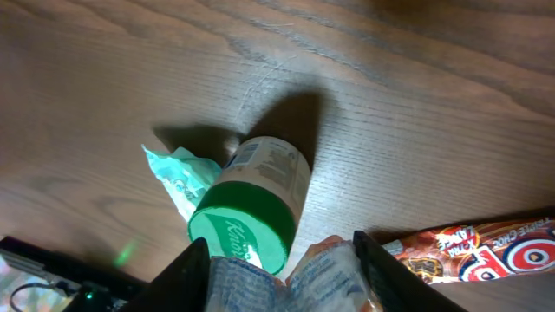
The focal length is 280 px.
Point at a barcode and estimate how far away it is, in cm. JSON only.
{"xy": [244, 157], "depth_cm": 19.3}
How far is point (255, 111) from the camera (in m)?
0.212
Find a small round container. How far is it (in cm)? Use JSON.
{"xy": [245, 217], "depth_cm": 15.3}
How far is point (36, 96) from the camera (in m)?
0.268
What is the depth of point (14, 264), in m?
0.472
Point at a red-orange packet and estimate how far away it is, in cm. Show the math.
Pixel: (484, 251)
Edges: (468, 225), (473, 280)
Apparent span = √((473 - 468)² + (280 - 225)²) = 55 px
Real span ≈ 4.1 cm
Distance = focal length × real span / apparent span = 280 × 4.1 / 55 = 20.9 cm
